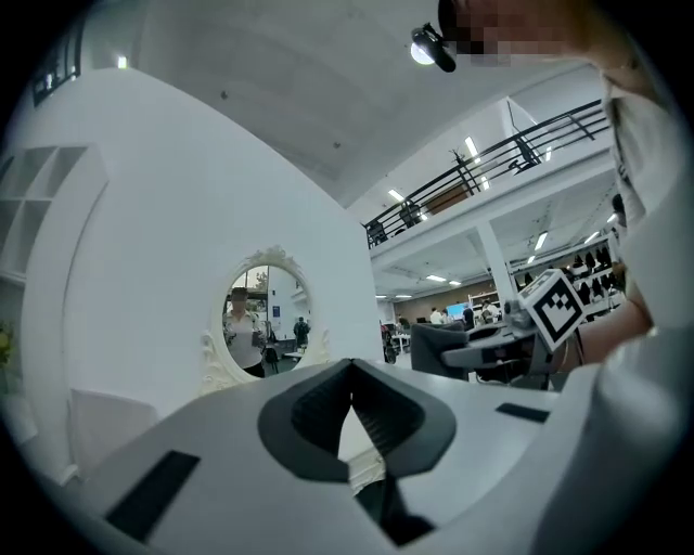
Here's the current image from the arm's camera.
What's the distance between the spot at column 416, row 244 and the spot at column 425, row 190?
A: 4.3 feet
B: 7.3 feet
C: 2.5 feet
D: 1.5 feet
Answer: A
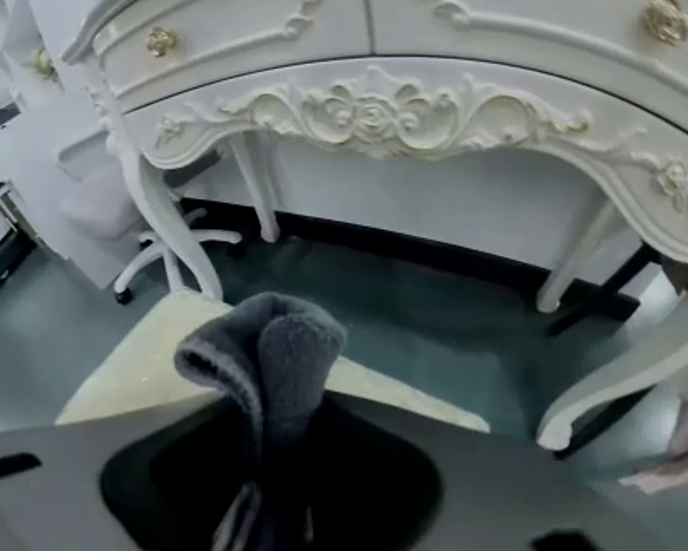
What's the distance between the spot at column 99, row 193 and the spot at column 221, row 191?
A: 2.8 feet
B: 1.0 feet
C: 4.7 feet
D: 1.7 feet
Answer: D
